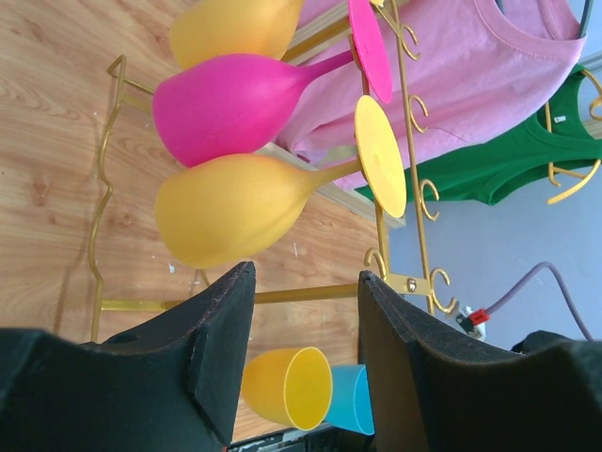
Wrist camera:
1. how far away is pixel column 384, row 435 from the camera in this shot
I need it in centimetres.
9.4 cm
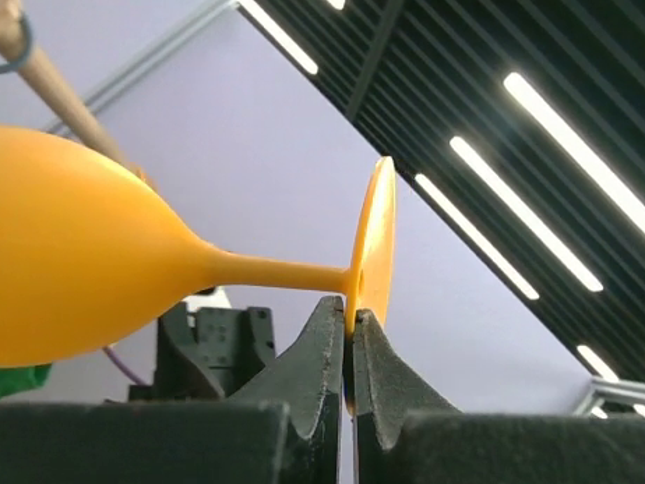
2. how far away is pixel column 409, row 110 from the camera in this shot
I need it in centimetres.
327.4 cm
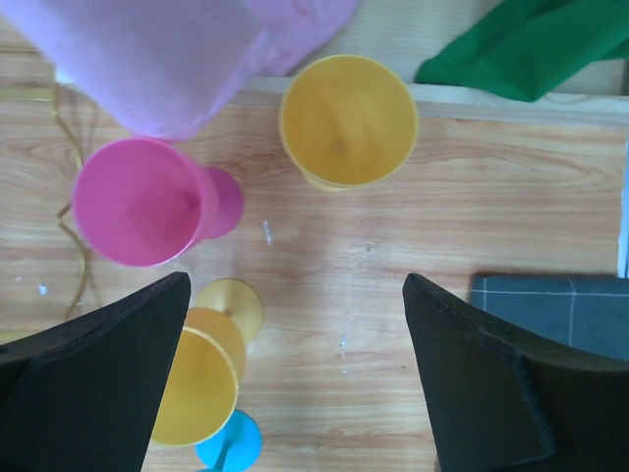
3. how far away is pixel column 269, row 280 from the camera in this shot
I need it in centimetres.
40.9 cm
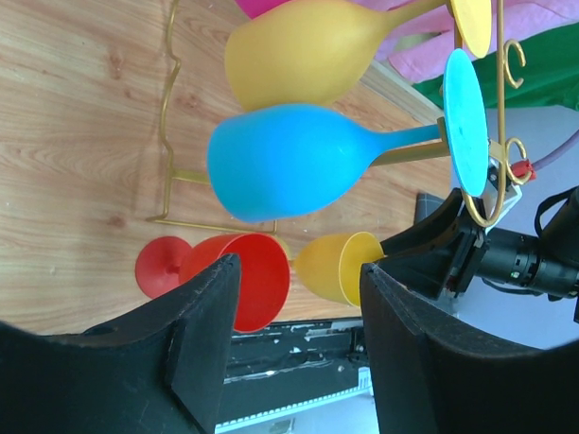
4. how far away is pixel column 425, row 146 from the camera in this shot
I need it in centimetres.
24.4 cm
